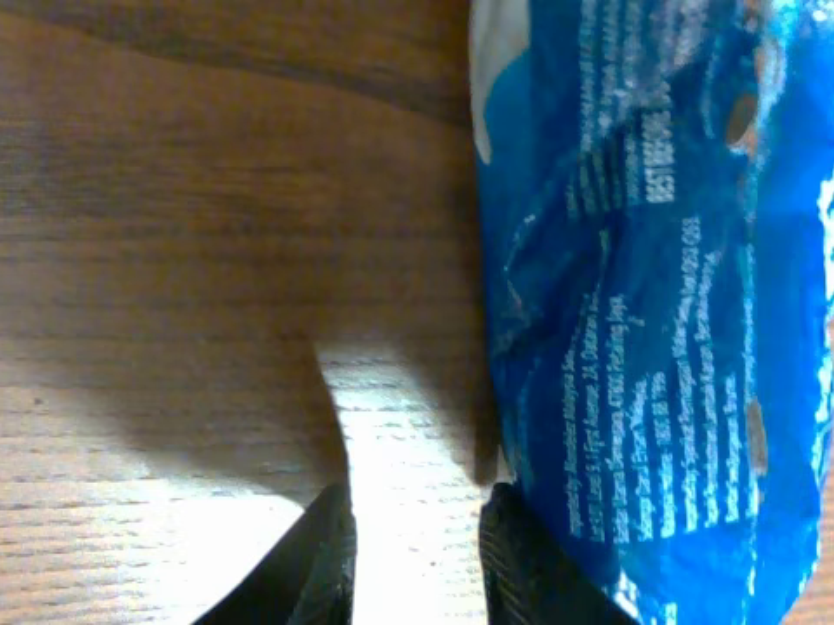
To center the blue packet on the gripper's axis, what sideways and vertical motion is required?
1.2 in right, 2.5 in up
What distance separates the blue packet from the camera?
About 2.3 in
